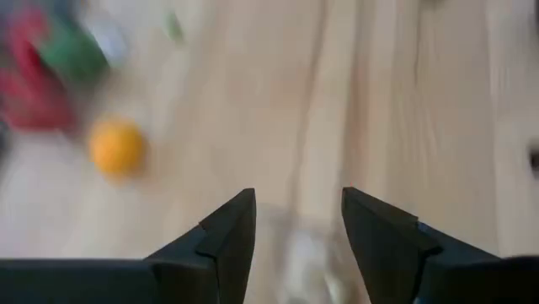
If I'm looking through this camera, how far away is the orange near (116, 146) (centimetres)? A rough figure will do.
Depth: 33 cm.
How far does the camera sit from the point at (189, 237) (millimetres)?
Around 67 mm.
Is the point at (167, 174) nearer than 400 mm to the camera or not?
yes
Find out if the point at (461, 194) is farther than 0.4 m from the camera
no
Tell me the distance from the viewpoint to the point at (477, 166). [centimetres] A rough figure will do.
Its depth is about 25 cm.
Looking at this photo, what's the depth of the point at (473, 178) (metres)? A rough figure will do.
Around 0.25 m.
